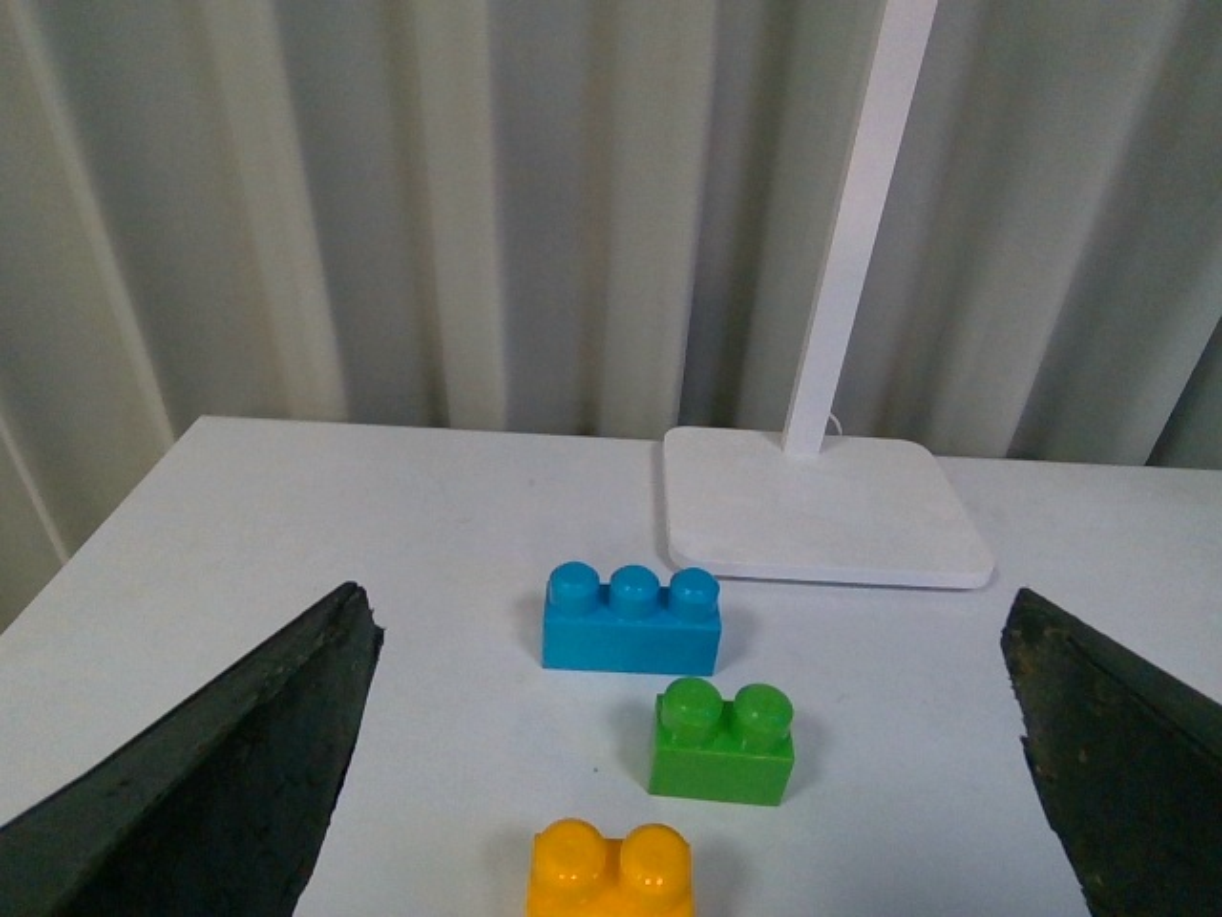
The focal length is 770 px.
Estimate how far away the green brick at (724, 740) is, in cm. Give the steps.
Real size ≈ 6.3 cm
Opposite edges: (656, 735), (793, 747)
Size in pixels = √((793 - 656)² + (747 - 735)²) = 138 px
Distance = focal length × real size / size in pixels = 770 × 6.3 / 138 = 35.2 cm
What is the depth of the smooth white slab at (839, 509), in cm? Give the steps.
Real size ≈ 22.3 cm
Opposite edges: (665, 499), (968, 518)
Size in pixels = √((968 - 665)² + (518 - 499)²) = 304 px
Distance = focal length × real size / size in pixels = 770 × 22.3 / 304 = 56.5 cm
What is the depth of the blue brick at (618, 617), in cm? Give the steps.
Real size ≈ 9.4 cm
Opposite edges: (545, 614), (720, 622)
Size in pixels = √((720 - 545)² + (622 - 614)²) = 175 px
Distance = focal length × real size / size in pixels = 770 × 9.4 / 175 = 41.4 cm
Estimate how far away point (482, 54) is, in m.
0.519
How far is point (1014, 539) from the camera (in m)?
0.576
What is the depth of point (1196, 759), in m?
0.070
